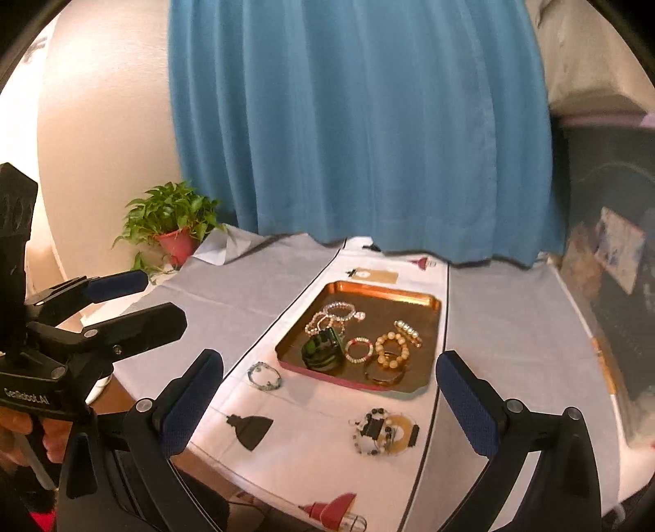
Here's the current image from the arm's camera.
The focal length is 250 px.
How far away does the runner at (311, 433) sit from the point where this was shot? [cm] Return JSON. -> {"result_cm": 27.7}
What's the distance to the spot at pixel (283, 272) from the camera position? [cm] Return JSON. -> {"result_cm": 68.0}
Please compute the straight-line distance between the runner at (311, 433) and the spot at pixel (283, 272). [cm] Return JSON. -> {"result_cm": 46.7}
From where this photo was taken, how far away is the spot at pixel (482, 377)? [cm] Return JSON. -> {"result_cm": 30.7}
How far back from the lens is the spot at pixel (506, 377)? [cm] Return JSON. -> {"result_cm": 29.3}
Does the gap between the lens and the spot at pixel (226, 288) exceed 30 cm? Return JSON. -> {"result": true}
